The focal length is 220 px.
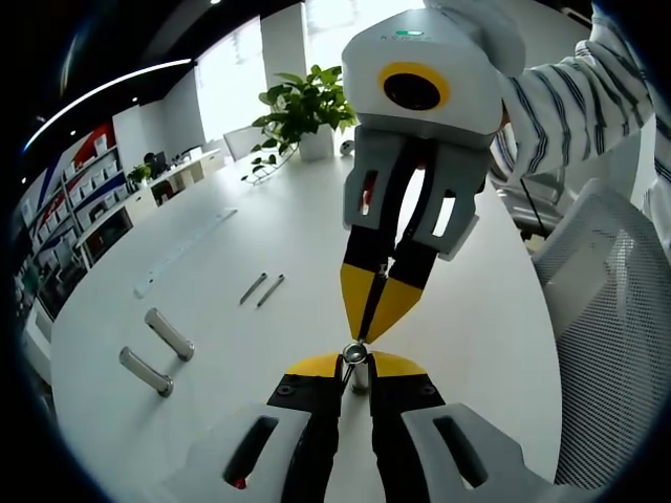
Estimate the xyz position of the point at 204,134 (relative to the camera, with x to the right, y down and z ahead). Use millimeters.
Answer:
(-2648, -2194, 2921)

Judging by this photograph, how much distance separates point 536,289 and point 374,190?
0.801 ft

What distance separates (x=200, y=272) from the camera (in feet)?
0.94

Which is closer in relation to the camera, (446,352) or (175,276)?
(446,352)

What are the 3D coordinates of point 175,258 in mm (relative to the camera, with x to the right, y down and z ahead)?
(-337, 6, 327)

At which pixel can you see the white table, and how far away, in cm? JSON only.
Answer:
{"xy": [262, 210], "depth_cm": 43.3}

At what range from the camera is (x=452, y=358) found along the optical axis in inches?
6.37

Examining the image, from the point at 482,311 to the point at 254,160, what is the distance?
68.9 centimetres

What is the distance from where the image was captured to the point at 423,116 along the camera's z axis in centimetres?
8.2

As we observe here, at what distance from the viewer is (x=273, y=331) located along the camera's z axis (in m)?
0.20

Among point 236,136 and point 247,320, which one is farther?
point 236,136

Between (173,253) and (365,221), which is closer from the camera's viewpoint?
(365,221)

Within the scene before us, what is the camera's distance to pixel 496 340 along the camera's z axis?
0.17 m

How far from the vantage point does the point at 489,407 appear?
0.12 meters

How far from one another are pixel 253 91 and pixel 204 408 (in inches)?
136.42

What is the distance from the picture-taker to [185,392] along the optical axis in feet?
0.46

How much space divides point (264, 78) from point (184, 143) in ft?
8.39

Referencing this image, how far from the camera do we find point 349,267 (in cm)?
12.5
